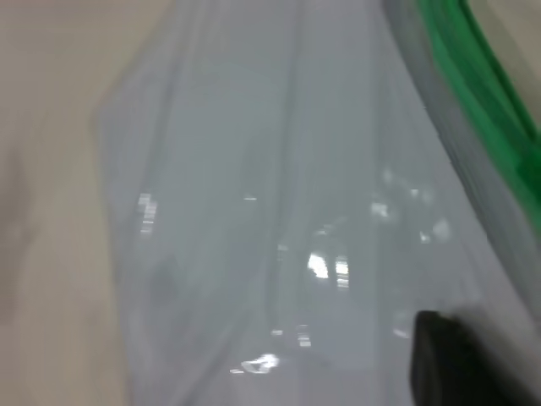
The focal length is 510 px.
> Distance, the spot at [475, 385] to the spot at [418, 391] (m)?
0.028 m
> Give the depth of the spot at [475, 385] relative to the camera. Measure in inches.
3.6 in
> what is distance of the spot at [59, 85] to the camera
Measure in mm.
391 mm
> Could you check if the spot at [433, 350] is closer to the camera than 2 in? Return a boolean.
false
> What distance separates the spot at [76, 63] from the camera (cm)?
37.6 cm
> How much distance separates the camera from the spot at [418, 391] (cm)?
11.7 cm
